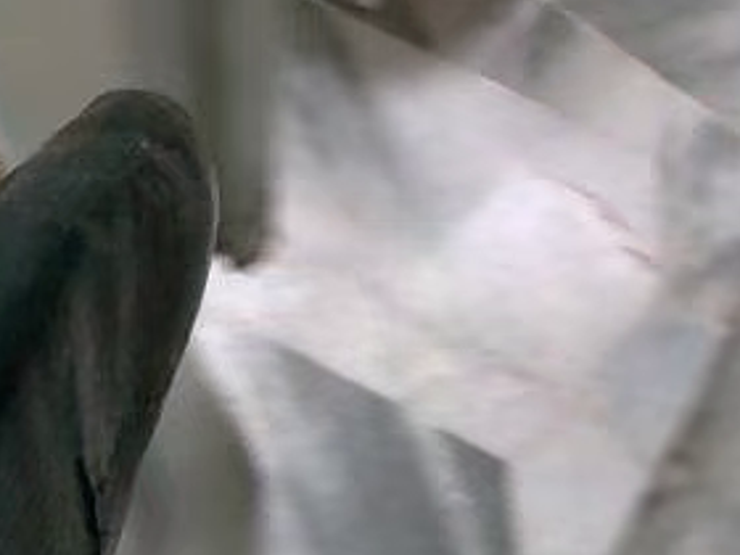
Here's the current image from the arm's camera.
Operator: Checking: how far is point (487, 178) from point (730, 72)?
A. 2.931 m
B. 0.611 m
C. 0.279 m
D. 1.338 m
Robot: C
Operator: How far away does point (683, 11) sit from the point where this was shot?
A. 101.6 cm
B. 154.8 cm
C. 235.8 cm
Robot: A
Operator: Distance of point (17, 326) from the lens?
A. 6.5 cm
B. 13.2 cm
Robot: A
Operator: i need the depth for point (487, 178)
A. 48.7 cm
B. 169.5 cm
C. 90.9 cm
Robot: C
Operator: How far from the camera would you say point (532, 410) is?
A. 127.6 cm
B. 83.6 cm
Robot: B
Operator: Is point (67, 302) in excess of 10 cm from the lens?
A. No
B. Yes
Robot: A
